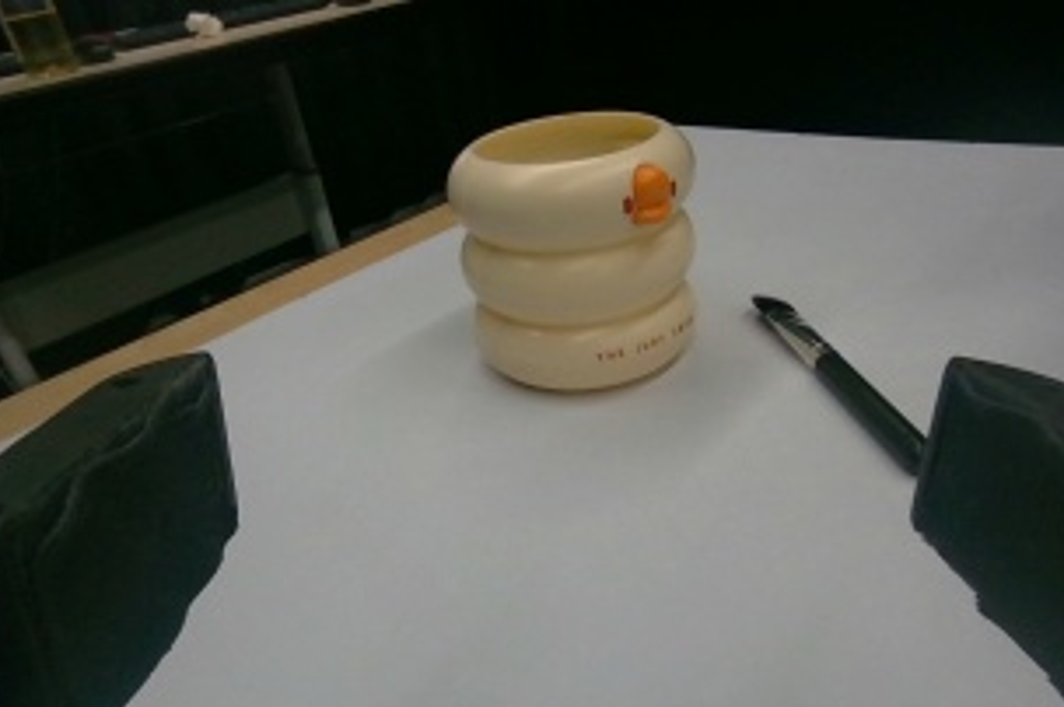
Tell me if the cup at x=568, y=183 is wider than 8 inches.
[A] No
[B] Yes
[A] No
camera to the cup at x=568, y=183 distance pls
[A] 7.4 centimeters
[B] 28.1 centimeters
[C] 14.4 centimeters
[B] 28.1 centimeters
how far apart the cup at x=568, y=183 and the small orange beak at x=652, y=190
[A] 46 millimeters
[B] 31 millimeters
[B] 31 millimeters
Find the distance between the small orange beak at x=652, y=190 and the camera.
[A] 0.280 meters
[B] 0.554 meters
[A] 0.280 meters
